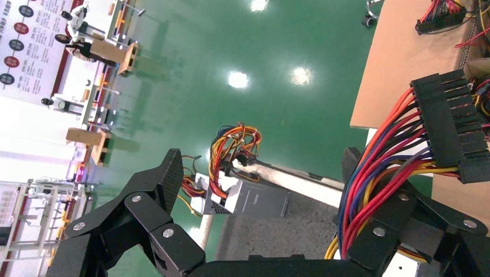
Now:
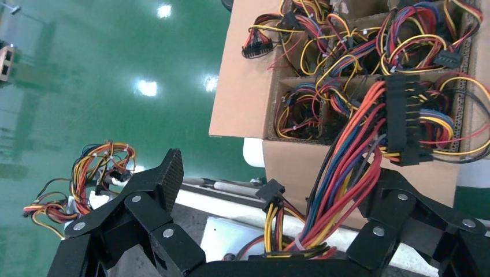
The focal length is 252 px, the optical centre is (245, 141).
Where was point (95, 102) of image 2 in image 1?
[195, 91]
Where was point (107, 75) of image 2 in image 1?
[207, 67]
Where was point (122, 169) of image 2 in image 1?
[248, 153]
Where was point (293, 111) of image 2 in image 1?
[482, 102]
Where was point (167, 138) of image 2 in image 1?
[260, 128]
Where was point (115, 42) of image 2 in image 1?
[217, 35]
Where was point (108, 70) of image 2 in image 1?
[209, 61]
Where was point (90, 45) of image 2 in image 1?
[195, 39]
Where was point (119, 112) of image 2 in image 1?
[216, 101]
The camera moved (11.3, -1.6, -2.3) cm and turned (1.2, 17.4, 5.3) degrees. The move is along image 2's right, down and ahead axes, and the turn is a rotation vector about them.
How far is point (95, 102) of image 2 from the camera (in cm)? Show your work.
Match in image 1: (195, 91)
Lens distortion: small
Corrected for the turn = (195, 91) rotated by (-1.2, -17.4, -5.3) degrees = (103, 100)
Parallax in x = 103 - 95 = 8 px, too small to triangulate
Depth: about 258.3 cm
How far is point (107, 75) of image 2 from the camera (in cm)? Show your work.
Match in image 1: (207, 67)
Lens distortion: small
Corrected for the turn = (207, 67) rotated by (-1.2, -17.4, -5.3) degrees = (115, 73)
Parallax in x = 115 - 107 = 8 px, too small to triangulate
Depth: about 252.4 cm
